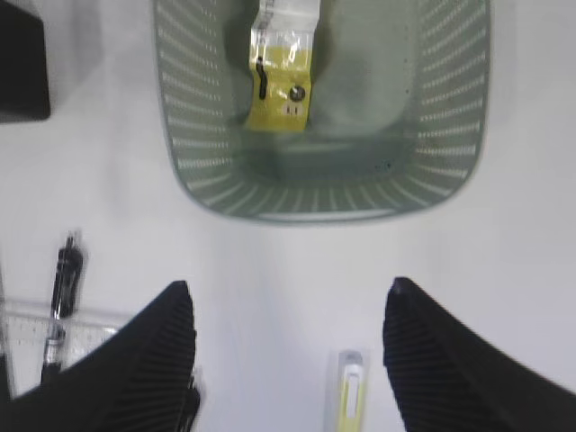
What distance lies between the pen seen at (70, 260) and the tips of the gripper?
239 millimeters
